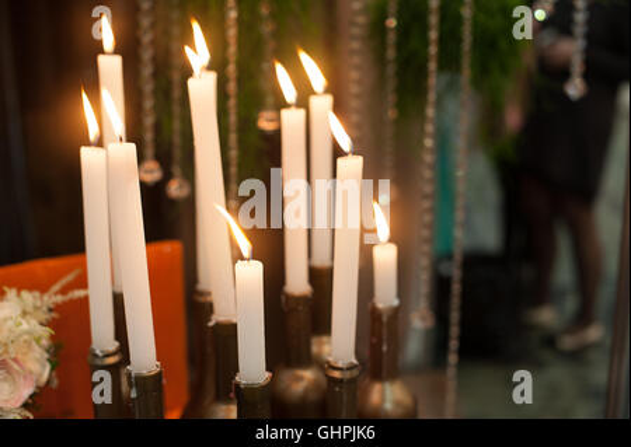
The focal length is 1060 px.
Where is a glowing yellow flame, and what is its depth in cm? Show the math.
Location: (90, 118)
Opposite edges: (82, 87), (96, 143)
Apparent size = sqrt((96 - 82)**2 + (143 - 87)**2) = 58 px
Actual size ~ 4.9 cm
Distance from the camera = focal length * actual size / apparent size = 1060 * 4.9 / 58 = 89.6 cm
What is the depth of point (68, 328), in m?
1.11
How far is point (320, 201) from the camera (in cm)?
99.7
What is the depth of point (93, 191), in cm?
89.2
